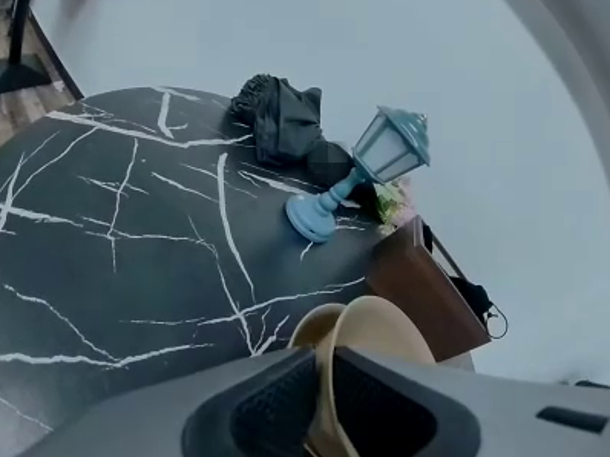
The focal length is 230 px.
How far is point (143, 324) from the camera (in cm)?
11.6
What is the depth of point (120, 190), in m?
0.147
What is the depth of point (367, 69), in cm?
49.3
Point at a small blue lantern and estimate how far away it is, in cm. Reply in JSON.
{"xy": [391, 147], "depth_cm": 21.3}
